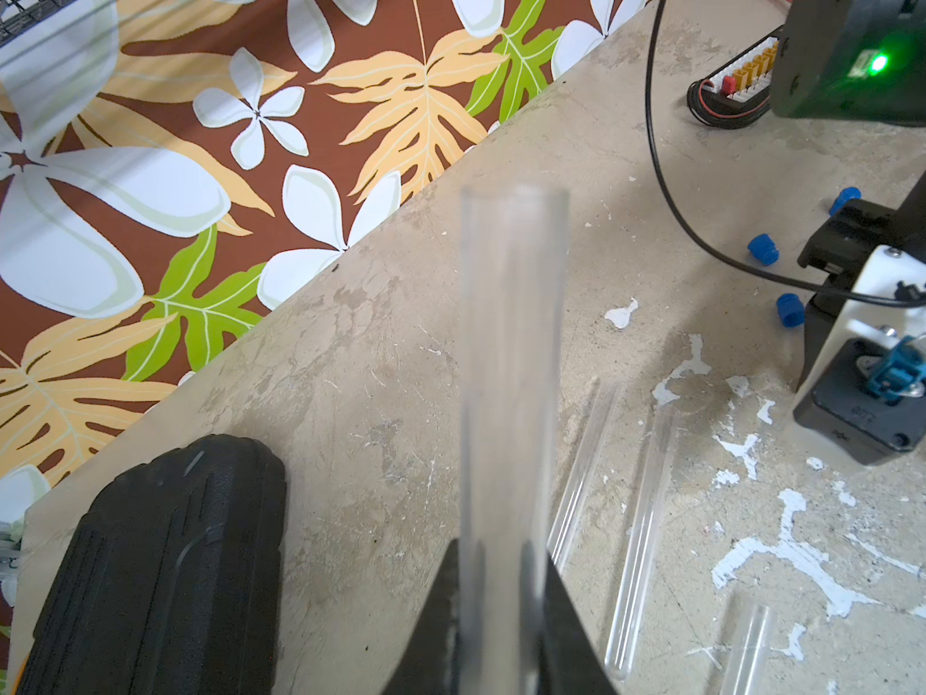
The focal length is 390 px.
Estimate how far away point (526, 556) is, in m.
0.08
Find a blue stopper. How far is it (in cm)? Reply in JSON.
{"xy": [761, 247], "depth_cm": 30.8}
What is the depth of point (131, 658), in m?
0.22
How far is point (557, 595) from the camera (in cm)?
7.1
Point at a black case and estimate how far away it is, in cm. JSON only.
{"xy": [160, 609], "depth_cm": 23.5}
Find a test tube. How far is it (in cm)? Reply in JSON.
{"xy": [661, 447], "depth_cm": 26.7}
